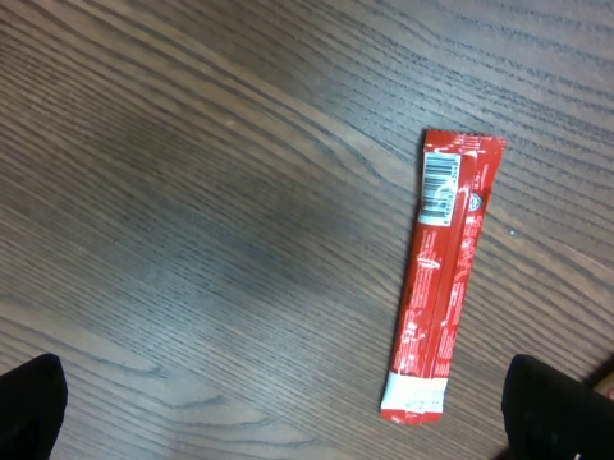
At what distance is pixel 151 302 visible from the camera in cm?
21.7

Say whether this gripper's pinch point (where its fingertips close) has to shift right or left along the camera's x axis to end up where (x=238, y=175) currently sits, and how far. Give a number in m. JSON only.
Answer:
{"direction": "left", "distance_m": 0.026}

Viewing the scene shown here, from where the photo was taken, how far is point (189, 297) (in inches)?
8.53

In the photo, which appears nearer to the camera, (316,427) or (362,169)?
(362,169)

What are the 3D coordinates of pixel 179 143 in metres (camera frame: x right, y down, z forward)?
(-0.061, -0.041, 0.193)

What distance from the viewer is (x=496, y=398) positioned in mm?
93

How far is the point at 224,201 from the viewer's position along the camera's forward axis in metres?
0.202

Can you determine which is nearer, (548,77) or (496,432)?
(548,77)

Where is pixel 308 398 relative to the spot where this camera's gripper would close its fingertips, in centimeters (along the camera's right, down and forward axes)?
(0.8, 6.2, 14.2)

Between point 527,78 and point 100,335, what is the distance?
0.249 m

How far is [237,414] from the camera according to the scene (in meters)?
0.240

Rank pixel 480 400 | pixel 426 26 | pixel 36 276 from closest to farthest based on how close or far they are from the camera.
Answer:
1. pixel 426 26
2. pixel 36 276
3. pixel 480 400

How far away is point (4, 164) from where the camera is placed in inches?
7.63

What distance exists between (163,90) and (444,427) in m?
0.237

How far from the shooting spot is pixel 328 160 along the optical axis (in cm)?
19.7

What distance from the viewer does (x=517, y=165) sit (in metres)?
0.200

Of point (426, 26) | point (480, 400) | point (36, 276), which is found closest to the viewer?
point (426, 26)

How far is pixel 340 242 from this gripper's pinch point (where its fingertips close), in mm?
120

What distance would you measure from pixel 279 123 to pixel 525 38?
112 mm

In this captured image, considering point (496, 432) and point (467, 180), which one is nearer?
point (467, 180)

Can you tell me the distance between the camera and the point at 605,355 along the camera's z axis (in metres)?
0.231

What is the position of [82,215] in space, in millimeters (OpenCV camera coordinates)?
(-114, -7, 202)

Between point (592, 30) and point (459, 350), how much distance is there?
0.162m

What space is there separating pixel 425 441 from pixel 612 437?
0.206 m

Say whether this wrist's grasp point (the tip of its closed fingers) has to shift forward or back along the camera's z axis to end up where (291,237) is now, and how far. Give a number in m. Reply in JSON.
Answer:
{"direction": "forward", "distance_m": 0.113}

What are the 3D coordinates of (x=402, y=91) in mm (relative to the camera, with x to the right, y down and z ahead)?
(42, -62, 189)

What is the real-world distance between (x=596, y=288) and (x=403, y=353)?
0.103m
